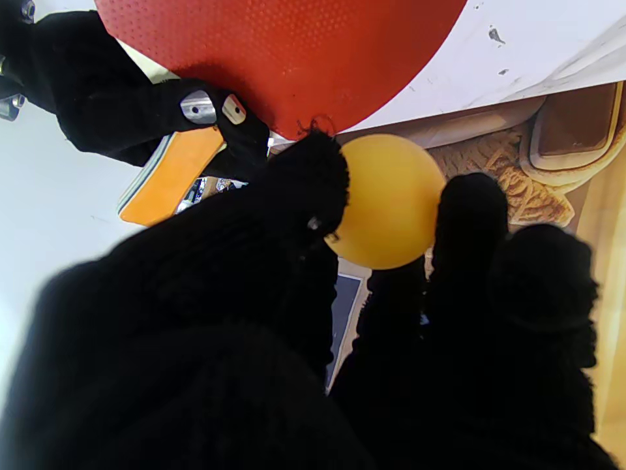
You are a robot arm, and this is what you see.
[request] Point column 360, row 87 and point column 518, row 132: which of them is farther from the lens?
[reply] Point column 518, row 132
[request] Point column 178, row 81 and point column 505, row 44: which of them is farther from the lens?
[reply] Point column 505, row 44
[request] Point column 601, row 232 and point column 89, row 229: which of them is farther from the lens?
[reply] Point column 89, row 229
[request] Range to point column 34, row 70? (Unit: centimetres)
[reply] 18.8 cm
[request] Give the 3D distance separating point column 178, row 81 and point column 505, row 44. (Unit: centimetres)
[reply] 33.7 cm
